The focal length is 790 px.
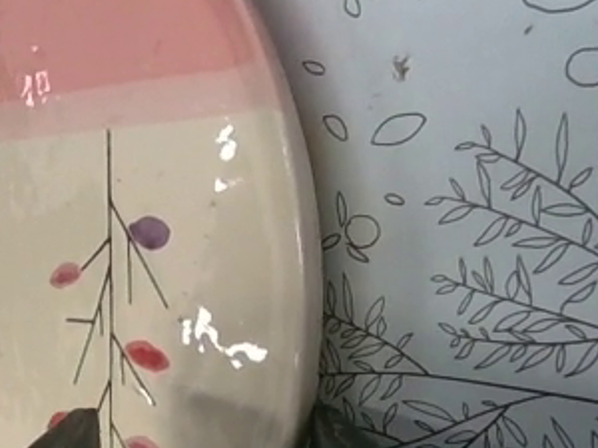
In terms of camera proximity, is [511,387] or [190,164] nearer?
[511,387]

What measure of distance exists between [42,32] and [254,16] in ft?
0.23

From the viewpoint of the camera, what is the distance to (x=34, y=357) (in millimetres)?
200

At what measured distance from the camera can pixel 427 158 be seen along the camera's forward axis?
13.6cm

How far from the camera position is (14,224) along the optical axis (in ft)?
0.66

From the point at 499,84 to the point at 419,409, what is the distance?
5.5 centimetres

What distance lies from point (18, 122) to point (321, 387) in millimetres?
106

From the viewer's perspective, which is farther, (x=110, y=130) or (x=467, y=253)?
(x=110, y=130)

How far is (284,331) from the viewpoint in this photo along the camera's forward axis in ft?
0.48

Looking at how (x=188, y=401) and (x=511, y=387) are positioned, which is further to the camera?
(x=188, y=401)

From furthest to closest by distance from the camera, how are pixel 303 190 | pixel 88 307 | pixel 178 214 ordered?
pixel 88 307, pixel 178 214, pixel 303 190

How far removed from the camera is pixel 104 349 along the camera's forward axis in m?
0.18

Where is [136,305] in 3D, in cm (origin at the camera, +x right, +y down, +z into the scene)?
(-3.7, 1.8, 17.3)

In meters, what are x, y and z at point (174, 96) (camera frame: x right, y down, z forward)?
(-0.026, -0.026, 0.163)

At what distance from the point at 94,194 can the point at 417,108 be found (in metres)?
0.08

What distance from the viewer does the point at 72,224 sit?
186 millimetres

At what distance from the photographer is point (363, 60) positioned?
143mm

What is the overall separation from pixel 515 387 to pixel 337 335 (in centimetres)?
3.5

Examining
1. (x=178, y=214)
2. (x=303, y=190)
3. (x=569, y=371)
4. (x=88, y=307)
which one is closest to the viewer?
(x=569, y=371)

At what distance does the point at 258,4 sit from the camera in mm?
157

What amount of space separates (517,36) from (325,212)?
44mm

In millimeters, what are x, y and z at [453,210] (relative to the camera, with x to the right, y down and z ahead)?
(25, -2, 134)

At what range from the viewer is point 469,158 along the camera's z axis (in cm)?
13.2
